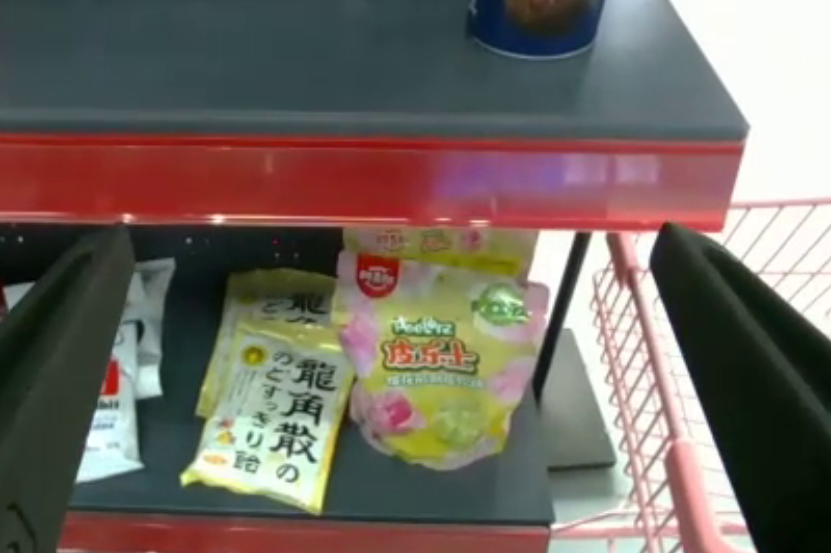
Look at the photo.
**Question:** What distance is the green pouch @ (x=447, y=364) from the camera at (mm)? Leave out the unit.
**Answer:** 565

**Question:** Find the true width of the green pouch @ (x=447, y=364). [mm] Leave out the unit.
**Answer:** 152

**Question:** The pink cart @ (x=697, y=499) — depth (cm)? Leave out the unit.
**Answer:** 39.2

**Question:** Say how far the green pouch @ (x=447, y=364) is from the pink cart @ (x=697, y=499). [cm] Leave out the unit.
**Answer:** 21.6

